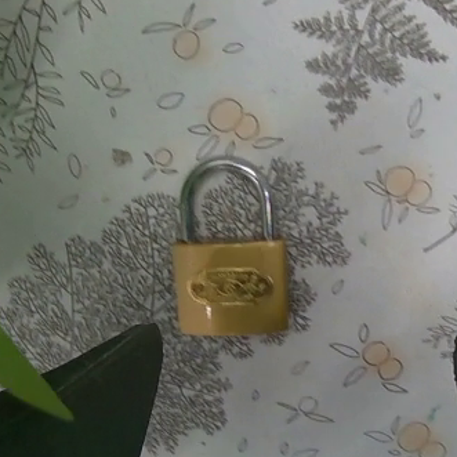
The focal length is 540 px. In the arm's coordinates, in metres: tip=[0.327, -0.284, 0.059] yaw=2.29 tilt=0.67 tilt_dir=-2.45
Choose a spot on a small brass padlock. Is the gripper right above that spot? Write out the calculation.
Small brass padlock: at (231, 283)
Going straight down, the gripper lands at: (305, 302)
Offset right in the picture ~ -0.024 m
Offset up in the picture ~ 0.009 m
Picture right, in the arm's axes = (cos(yaw), sin(yaw)) = (cos(2.29), sin(2.29)) = (-0.659, 0.752)
Picture up, in the arm's axes = (-sin(yaw), cos(yaw)) = (-0.752, -0.659)
Move = offset right * picture right + offset up * picture up = -0.024 * (-0.659, 0.752) + 0.009 * (-0.752, -0.659) = (0.009, -0.024) m
Goal = tip + move = (0.327, -0.284) + (0.009, -0.024) = (0.336, -0.308) m
Distance to move = sqrt(0.009**2 + (-0.024)**2) = 0.026 m
Lined up (within 0.02 m)? 0.026 >= 0.02, so no
